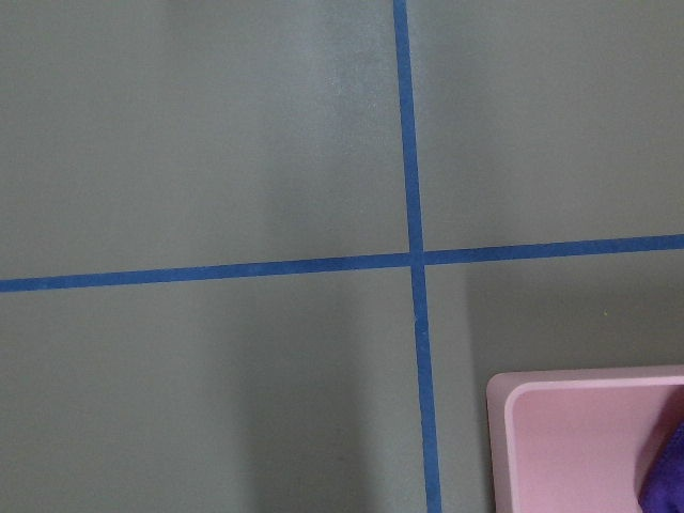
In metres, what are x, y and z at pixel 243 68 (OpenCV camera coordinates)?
(-0.079, -0.146, 0.389)

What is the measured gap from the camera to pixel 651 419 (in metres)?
0.33

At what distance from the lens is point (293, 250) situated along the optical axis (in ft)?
1.22

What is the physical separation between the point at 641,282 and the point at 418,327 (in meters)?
0.16

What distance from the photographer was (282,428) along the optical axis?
0.36 metres

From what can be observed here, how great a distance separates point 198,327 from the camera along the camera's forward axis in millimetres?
372

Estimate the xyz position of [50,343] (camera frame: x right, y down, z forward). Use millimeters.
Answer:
(-227, 69, 383)

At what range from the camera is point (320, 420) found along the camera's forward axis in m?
0.36

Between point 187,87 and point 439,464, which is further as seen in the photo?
point 187,87

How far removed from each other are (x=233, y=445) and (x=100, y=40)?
13.37 inches

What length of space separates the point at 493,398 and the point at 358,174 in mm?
182

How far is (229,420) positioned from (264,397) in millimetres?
31

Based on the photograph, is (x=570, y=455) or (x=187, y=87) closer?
(x=570, y=455)

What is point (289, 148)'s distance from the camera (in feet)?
1.24

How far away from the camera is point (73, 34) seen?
40.8cm

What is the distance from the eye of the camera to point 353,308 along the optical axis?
36.1 centimetres

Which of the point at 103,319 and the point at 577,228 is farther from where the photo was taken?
the point at 103,319
